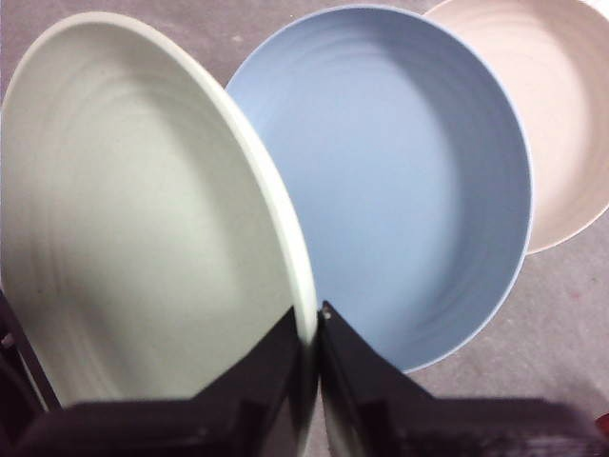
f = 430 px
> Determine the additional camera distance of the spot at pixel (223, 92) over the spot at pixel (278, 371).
22 mm
